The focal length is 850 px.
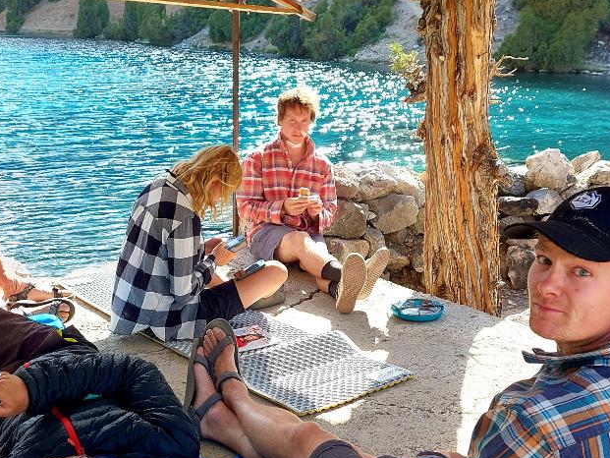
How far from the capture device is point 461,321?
4627 mm

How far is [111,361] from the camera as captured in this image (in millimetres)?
2523

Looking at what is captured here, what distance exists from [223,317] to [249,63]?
114 ft

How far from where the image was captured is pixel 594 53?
1389 inches

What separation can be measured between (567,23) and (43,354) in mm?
34581

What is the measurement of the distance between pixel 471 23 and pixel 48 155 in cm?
1373

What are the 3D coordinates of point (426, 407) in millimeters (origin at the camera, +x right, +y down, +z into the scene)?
(510, 753, 3623)

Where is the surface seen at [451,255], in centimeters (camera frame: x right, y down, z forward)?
(104, 19, 624)

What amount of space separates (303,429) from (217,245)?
204 centimetres

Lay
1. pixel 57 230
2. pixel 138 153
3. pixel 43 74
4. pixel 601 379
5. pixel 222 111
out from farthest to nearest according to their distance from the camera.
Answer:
pixel 43 74, pixel 222 111, pixel 138 153, pixel 57 230, pixel 601 379

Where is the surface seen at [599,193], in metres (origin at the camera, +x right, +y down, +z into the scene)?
(0.66, -0.08, 2.00)

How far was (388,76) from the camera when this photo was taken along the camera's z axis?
32.9 meters

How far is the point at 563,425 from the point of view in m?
1.80

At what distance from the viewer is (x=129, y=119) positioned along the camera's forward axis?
23004mm

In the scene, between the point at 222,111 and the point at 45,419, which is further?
the point at 222,111

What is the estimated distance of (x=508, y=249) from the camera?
1014 cm

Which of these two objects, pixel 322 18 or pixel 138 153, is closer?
pixel 138 153

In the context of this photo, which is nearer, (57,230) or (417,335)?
(417,335)

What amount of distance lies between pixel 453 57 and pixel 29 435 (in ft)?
14.3

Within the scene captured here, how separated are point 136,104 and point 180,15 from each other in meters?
24.1

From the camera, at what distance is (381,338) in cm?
442

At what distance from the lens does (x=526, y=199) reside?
10.1 m

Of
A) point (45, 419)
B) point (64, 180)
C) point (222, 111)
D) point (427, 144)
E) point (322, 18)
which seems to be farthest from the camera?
point (322, 18)
